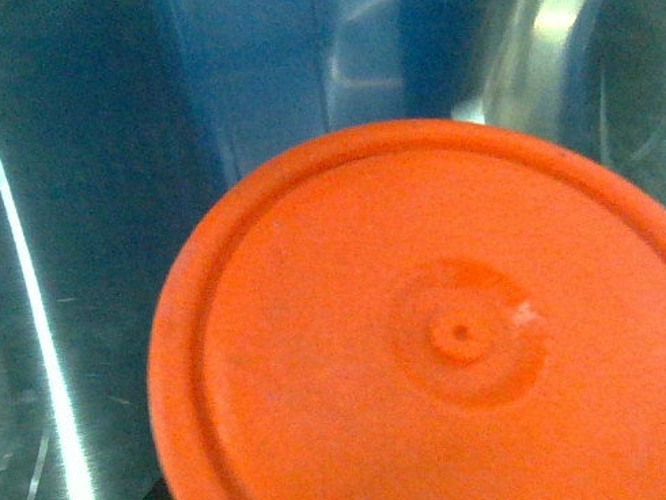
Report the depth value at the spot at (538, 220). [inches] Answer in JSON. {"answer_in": 2.5}
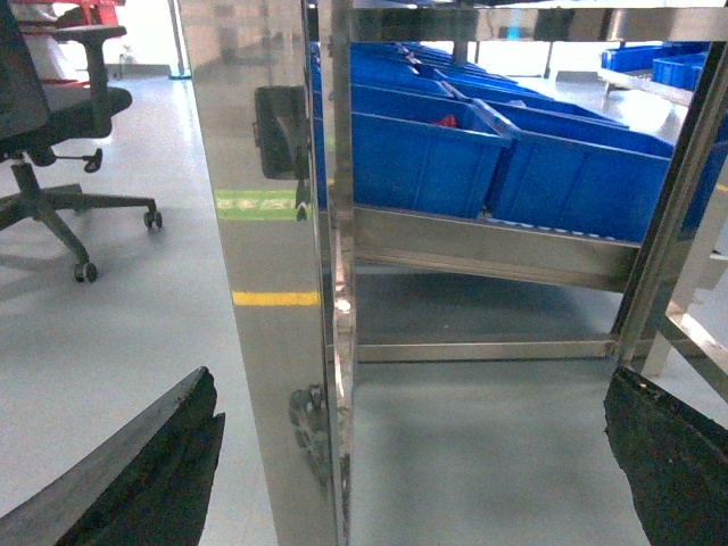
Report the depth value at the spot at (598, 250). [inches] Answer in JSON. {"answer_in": 34.8}
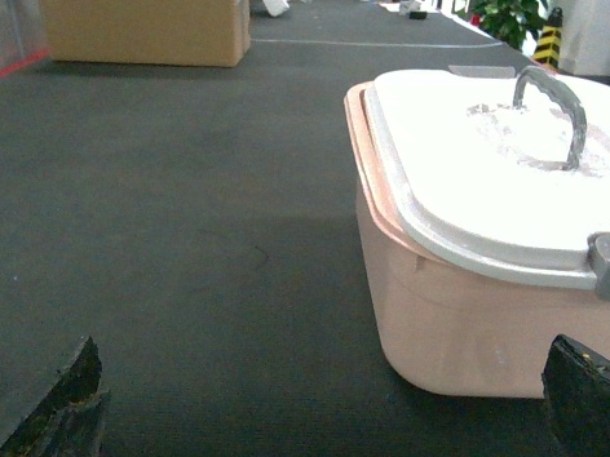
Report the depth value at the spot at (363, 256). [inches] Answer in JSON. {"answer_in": 20.8}
